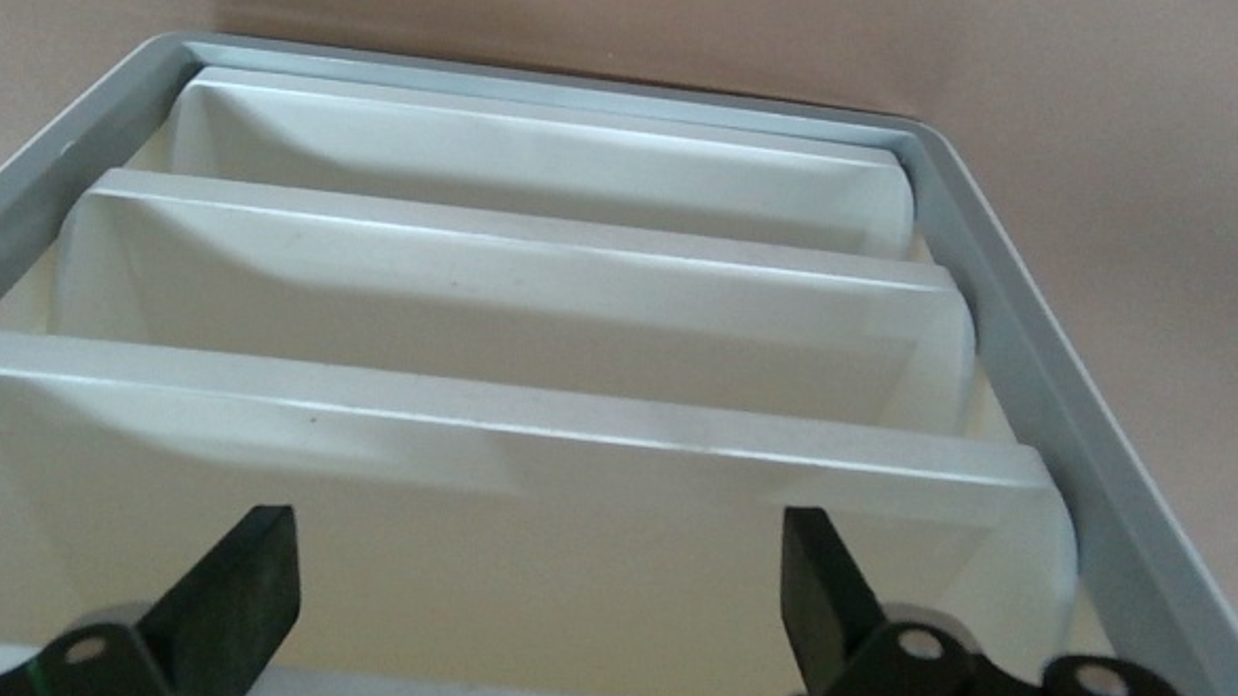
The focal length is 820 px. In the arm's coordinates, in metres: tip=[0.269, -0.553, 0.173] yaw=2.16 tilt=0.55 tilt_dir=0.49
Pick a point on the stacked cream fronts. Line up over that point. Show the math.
Stacked cream fronts: pixel (521, 306)
Going straight down, the gripper lands at: (552, 461)
Offset right in the picture ≈ -0.016 m
Offset up in the picture ≈ -0.015 m, after correcting for the viewing angle (in raw pixels, the point is above the landing spot)
Picture right, in the arm's axes = (cos(yaw), sin(yaw)) = (cos(2.16), sin(2.16)) = (-0.556, 0.831)
Picture up, in the arm's axes = (-sin(yaw), cos(yaw)) = (-0.831, -0.556)
Move = offset right × picture right + offset up × picture up = -0.016 × (-0.556, 0.831) + (-0.015) × (-0.831, -0.556) = (0.021, -0.005) m
Target = tip + move = (0.269, -0.553) + (0.021, -0.005) = (0.290, -0.558) m
Distance to move = √(0.021² + (-0.005)²) = 0.022 m
Lined up to begin with (within 0.02 m)? 0.022 ≥ 0.02, so no
